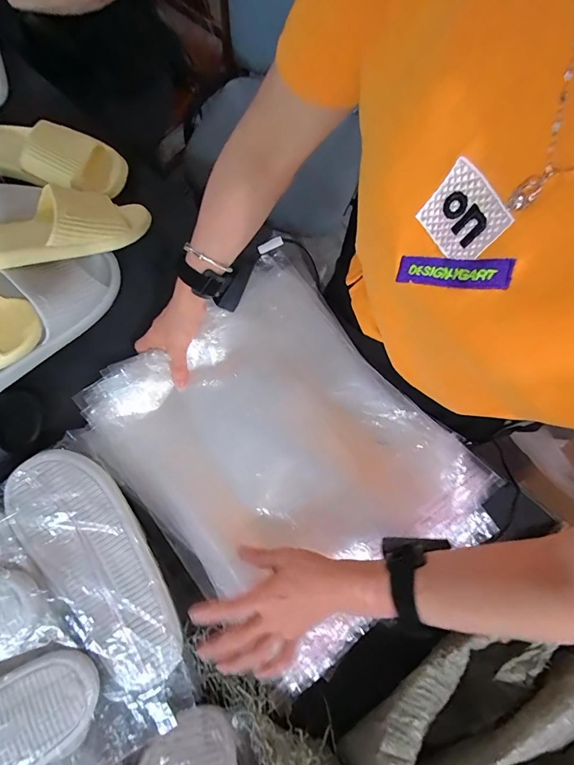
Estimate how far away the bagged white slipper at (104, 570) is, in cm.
42.8
